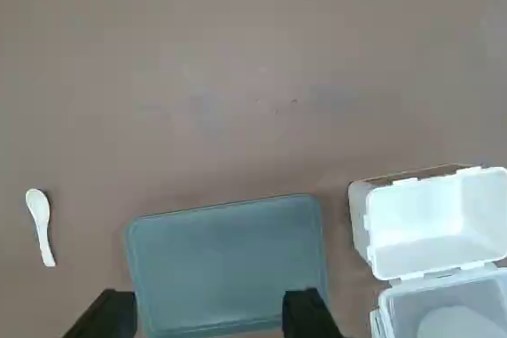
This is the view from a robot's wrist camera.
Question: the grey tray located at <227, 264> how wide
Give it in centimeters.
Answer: 25

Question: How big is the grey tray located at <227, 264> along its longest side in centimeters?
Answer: 36

